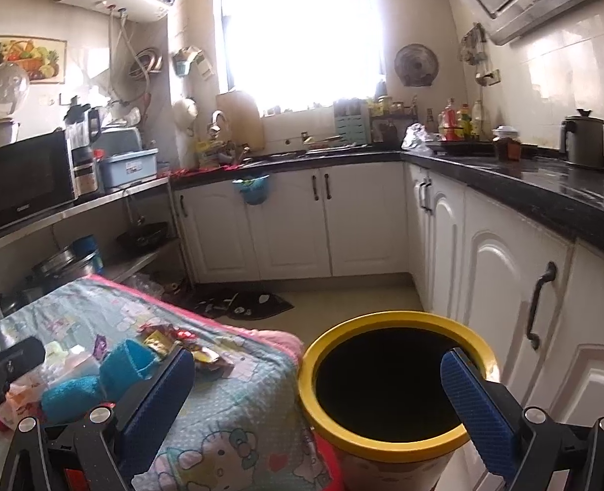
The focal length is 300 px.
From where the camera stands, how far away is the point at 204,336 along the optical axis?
15.84 inches

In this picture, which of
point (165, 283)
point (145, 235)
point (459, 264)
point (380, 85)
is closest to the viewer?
point (459, 264)

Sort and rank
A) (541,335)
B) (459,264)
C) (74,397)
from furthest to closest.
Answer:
(459,264) > (541,335) > (74,397)

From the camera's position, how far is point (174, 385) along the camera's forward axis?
8.9 centimetres

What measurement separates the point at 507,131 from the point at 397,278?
1064 mm

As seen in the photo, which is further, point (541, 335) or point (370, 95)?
point (370, 95)

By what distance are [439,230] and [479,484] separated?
0.74 meters

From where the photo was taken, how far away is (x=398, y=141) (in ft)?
5.66

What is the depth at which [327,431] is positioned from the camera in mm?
279

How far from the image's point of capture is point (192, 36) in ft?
5.92

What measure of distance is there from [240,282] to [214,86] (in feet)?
4.64

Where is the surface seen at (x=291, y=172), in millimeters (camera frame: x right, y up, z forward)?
(-56, 363, 1483)

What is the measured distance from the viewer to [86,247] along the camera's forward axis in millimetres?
1134

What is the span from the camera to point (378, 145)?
171.6 centimetres

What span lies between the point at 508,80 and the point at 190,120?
1.93m

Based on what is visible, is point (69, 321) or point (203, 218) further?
point (203, 218)

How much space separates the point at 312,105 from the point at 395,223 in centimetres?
102.5

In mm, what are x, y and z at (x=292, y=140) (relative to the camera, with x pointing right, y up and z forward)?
(-72, 715, 1971)

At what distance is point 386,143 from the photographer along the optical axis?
1.75 meters

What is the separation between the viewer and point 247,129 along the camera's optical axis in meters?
1.95

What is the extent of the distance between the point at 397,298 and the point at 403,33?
5.684ft

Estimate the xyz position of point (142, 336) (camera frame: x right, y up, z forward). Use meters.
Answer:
(-0.254, -0.139, 0.414)

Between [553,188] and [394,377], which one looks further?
[394,377]
